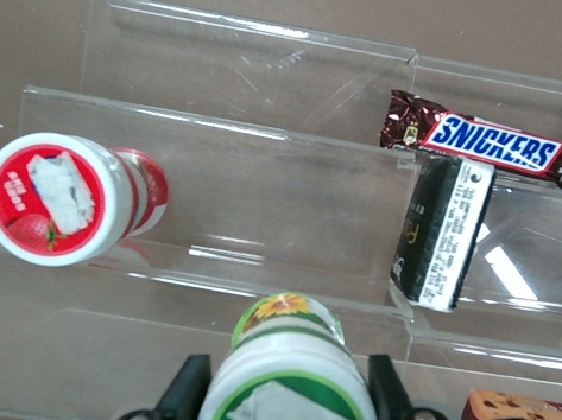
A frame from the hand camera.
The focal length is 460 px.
Input: Planning a pinch grasp on one of the small black boxes: how wide is it? Use centimeters.
Output: 4.0 centimetres
Input: Along its longest axis, how long is one of the small black boxes? Use centimeters.
Output: 7.5 centimetres
Input: How much distance separates the camera from the green gum @ (282, 412)? Use centimeters.
Output: 12.4 centimetres
Input: Depth of the red gum @ (57, 199) from the viewer? Use centimeters.
Output: 18.3 centimetres
Input: Give me the range from the camera to the small black boxes. Use centimeters.
Output: 22.1 centimetres
